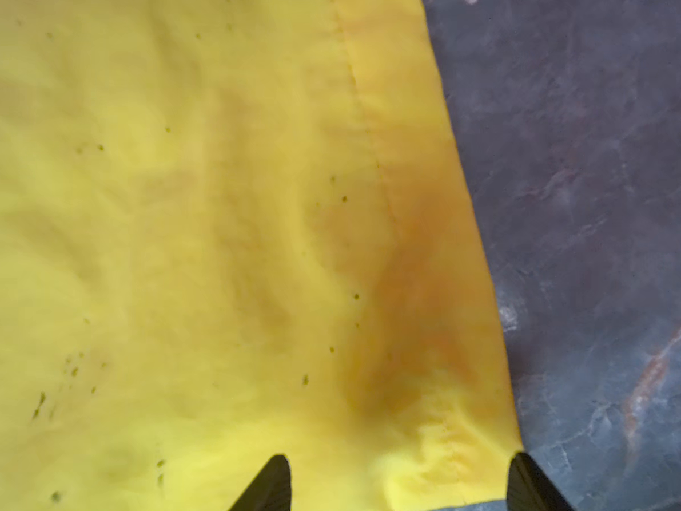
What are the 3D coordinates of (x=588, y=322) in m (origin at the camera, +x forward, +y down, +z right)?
(0.121, 0.022, 0.085)

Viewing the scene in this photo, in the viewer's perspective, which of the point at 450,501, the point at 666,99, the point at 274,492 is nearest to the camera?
the point at 274,492

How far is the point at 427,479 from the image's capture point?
0.126m

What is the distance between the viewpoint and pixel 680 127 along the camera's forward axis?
0.352ft

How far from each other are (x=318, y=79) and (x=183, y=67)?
0.124ft

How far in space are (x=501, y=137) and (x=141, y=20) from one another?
10.8 centimetres

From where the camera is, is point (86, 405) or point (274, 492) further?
point (86, 405)

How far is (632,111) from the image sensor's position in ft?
0.356

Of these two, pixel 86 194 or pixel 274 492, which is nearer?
pixel 274 492

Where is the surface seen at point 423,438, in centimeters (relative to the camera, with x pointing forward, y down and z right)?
(12.3, 5.6, 2.8)

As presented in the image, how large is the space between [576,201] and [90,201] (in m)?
0.148

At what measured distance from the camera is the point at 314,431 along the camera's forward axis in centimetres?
12.8

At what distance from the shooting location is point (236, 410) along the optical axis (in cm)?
12.8

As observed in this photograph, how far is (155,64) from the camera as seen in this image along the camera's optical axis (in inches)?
4.62

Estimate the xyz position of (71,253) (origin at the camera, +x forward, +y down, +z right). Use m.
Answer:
(0.126, -0.001, -0.078)

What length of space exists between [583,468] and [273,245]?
5.27 inches

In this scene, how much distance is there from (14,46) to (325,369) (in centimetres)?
12.3

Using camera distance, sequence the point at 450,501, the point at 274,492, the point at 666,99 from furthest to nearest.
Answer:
the point at 450,501 > the point at 666,99 > the point at 274,492

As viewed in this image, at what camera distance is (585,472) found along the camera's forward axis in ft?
0.429

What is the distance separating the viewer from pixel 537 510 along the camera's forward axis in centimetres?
6.9

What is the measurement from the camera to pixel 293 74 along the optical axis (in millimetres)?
114

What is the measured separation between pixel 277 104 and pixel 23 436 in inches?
4.92
